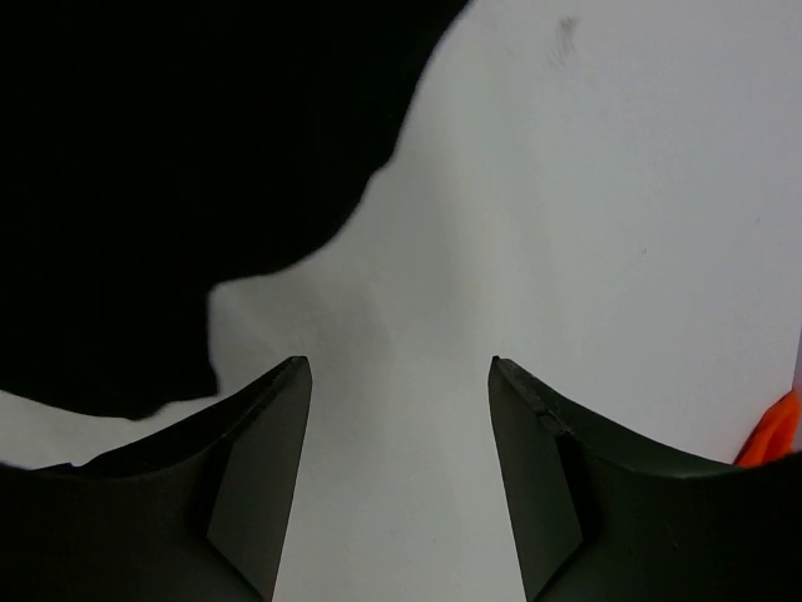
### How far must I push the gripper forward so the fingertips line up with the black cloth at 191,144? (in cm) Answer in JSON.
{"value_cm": 5.2}

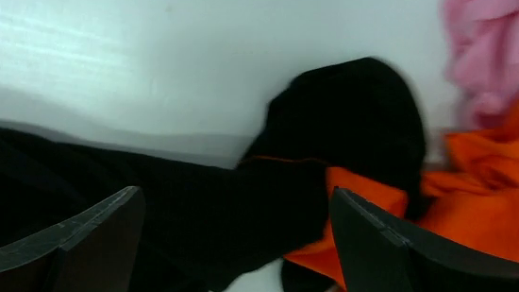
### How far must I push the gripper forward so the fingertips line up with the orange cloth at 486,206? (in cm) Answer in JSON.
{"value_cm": 6.7}

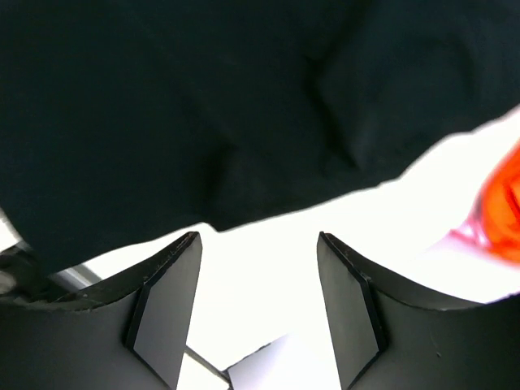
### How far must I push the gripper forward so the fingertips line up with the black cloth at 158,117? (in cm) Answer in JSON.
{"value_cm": 12.2}

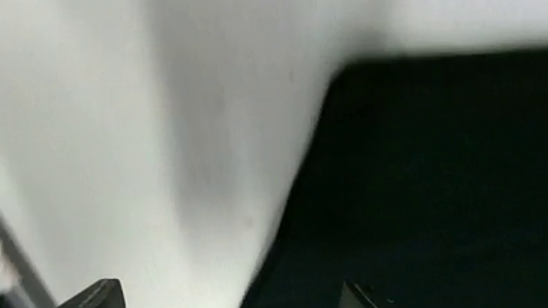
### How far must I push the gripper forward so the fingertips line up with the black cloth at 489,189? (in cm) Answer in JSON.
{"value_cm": 3.6}

